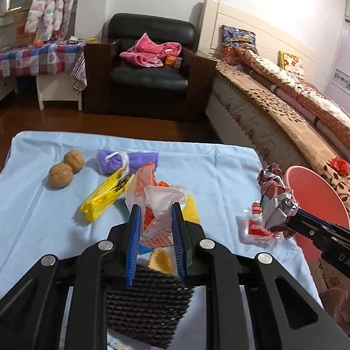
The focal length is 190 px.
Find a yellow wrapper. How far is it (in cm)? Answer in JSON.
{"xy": [106, 195], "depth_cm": 23.4}
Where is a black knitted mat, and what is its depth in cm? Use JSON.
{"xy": [146, 307], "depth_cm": 14.7}
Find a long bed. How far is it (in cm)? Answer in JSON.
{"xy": [296, 113], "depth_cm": 75.8}
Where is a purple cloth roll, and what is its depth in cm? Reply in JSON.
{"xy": [127, 161], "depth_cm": 29.6}
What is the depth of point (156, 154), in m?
0.30
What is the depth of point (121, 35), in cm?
138.2
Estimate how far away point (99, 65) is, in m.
1.11
